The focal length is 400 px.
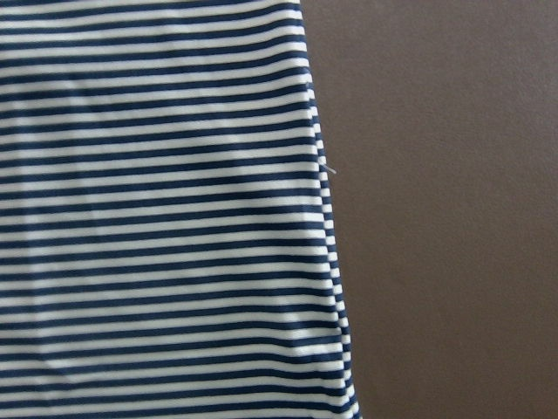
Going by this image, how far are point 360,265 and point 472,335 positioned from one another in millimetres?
53

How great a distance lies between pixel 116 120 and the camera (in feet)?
0.519

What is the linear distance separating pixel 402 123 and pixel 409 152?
0.47 inches

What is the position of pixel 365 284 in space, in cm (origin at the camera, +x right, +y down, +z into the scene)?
(3.4, 3.0, 16.0)

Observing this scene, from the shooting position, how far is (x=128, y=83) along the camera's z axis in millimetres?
158

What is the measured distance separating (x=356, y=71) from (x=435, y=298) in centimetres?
9.6

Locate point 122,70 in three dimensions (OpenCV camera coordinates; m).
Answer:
(-0.062, -0.054, 0.158)

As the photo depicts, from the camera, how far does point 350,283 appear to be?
0.525 feet

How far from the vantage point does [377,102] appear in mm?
161

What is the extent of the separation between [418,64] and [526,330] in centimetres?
11.5

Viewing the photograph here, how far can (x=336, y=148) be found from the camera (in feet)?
0.526

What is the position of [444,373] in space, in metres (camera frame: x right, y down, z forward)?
(0.065, 0.066, 0.160)

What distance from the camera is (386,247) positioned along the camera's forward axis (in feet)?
0.527

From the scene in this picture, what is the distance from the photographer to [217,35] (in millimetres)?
159

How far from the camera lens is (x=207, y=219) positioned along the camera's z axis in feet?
0.519

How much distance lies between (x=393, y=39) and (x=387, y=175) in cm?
5.4

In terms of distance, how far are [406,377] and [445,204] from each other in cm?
7.0

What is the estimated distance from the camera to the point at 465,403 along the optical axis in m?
0.160
